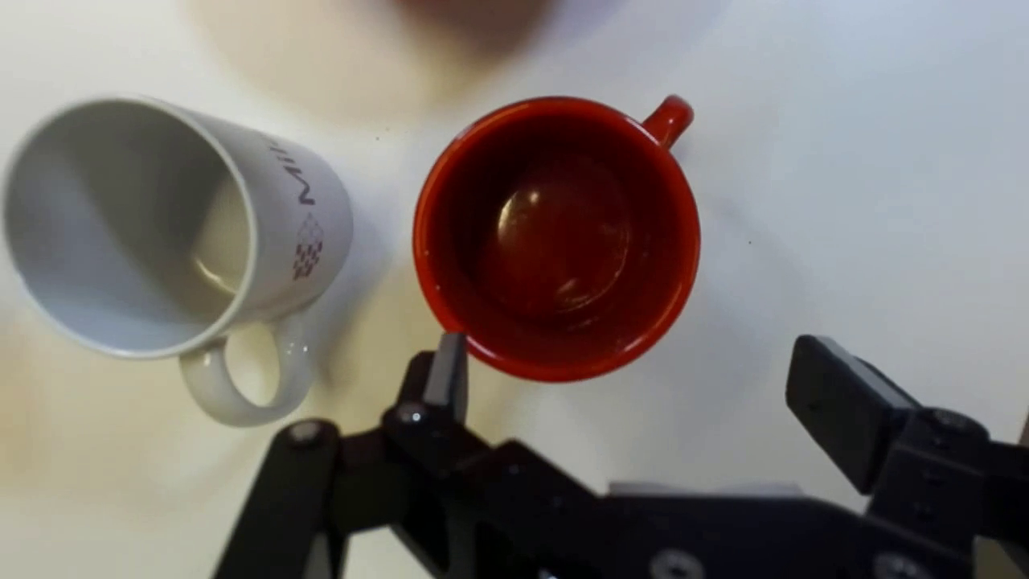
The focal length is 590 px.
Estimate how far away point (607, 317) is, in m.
0.24
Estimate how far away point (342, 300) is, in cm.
28.3
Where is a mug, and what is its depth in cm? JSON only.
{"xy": [555, 232], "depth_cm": 26.6}
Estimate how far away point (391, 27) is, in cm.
26.4
